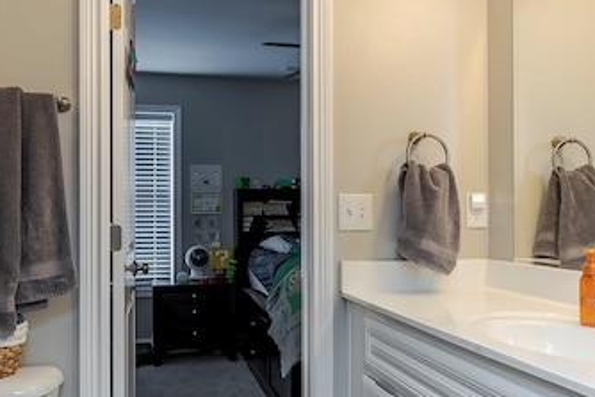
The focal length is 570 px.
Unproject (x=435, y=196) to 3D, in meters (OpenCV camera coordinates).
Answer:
(0.42, 0.00, 1.81)

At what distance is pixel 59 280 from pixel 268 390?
85.1 inches

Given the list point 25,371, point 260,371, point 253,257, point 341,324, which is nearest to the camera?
point 25,371

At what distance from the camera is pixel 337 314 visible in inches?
72.7

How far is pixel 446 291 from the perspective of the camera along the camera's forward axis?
1.90m

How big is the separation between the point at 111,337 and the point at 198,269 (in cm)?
305

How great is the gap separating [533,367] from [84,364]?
1.23 m

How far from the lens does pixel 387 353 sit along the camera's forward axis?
1539 millimetres

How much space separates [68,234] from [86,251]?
108 millimetres

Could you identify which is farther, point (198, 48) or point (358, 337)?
point (198, 48)

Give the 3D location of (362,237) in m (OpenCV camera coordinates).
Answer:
(0.21, 0.13, 1.89)

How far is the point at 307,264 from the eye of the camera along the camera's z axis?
1.87m

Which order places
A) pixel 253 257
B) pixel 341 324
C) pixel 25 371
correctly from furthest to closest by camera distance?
1. pixel 253 257
2. pixel 341 324
3. pixel 25 371

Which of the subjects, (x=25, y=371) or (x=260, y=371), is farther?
(x=260, y=371)

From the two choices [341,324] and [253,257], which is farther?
[253,257]

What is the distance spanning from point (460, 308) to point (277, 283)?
1.55m

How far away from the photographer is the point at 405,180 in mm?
1858

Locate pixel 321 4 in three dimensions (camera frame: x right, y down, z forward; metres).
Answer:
(0.07, -0.60, 1.86)

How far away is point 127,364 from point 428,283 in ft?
3.47

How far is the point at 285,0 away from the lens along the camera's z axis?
3.31m

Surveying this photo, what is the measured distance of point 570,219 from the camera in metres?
1.72

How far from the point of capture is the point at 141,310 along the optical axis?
4548 mm

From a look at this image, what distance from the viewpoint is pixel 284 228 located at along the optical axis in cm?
457
